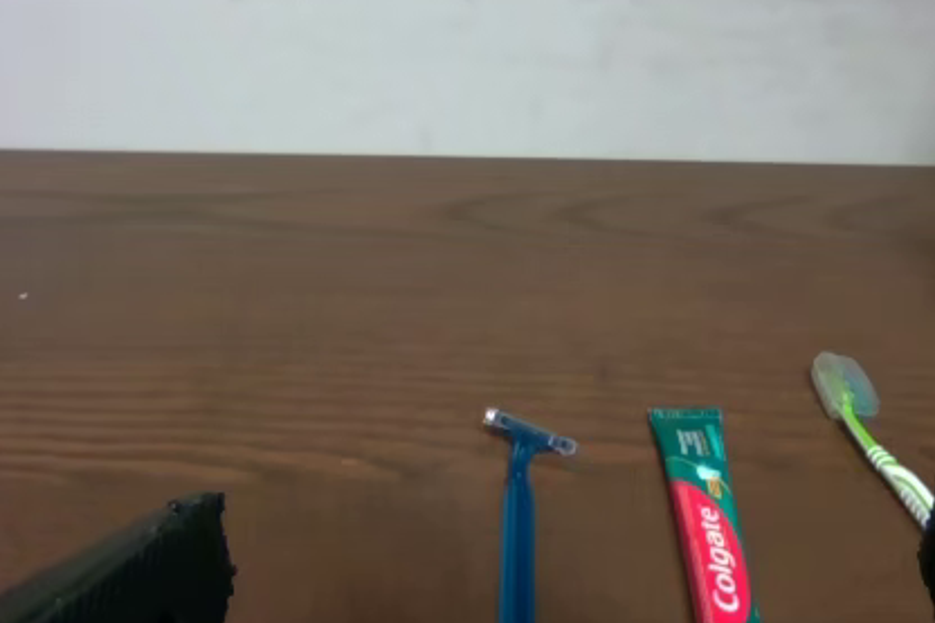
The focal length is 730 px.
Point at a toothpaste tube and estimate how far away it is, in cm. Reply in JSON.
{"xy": [684, 426], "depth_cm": 34.1}
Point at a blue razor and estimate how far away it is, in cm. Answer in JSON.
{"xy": [536, 441], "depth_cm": 33.8}
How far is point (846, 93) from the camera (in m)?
0.606
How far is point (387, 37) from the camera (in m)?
0.564
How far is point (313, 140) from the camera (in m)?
0.607
